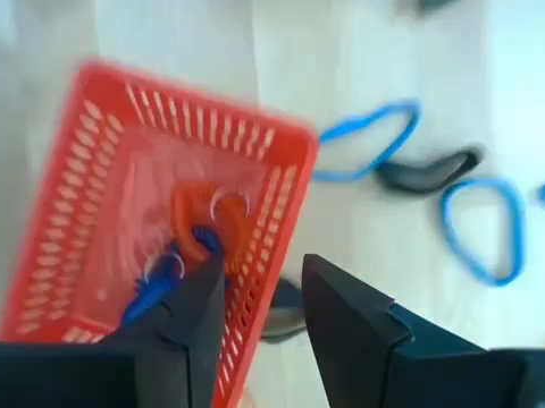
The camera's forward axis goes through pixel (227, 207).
<question>If the gripper's fingertips are the origin and the axes are the camera's (x right, y forward, z up), what are the orange coil keychain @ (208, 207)'s coordinates in centimeters?</question>
<answer>(-2.2, 10.2, 1.9)</answer>
